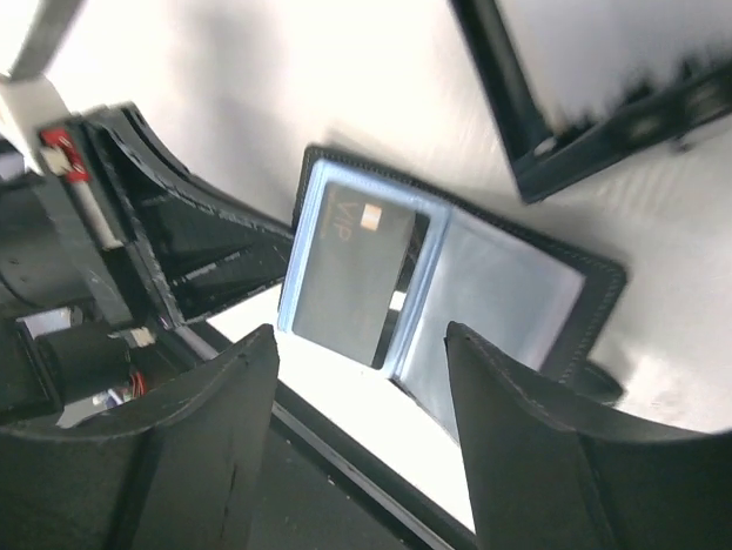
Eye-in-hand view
Q: what is distance of point <605, 248> to the camera
Report lengths in inches. A rough figure will do. Say it as you would aloud.
A: seven inches
Q: Out of point <35, 178> and point <491, 488>, which is closer in?
A: point <491, 488>
Q: How far away from the viewer does point <100, 268> sit? Report lengths in inches. A rough figure will do. Say it as you would aloud.
A: seven inches
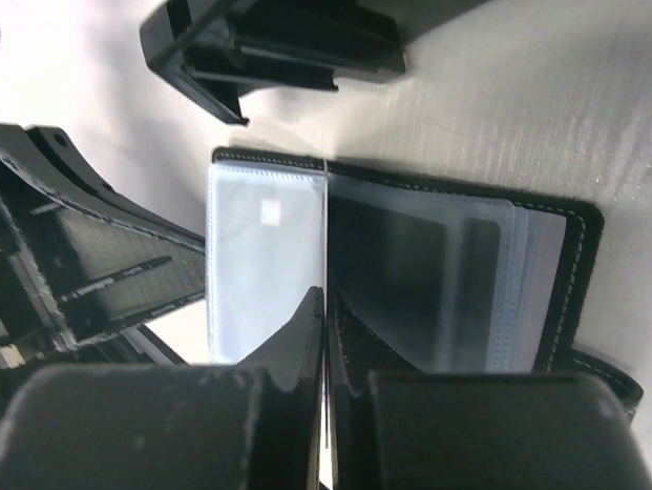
Q: what is distance of point <630, 119> to the camera
Report lengths in inches. A rough figure will do. Say it as you would aloud.
A: four inches
Q: Out of point <342, 176> and point <592, 286>, which is closer in?
A: point <592, 286>
Q: How far away from the viewer does point <616, 372> sit? Report lengths in inches. A rough figure will do. Say it as you would aloud.
A: four inches
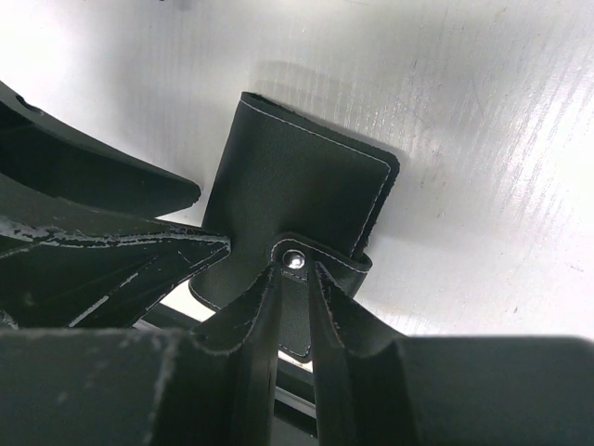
Q: what is distance of point <544, 59> to the camera
Report lengths in inches. A rough figure will do. Say it as you would aloud.
A: five inches
Q: Out of point <191, 158> and point <458, 294>, which is closer in?
A: point <458, 294>
Q: How far away from the viewer does point <186, 229> sit? Report lengths in inches. A rough figure will do. Say it as you would aloud.
A: six inches
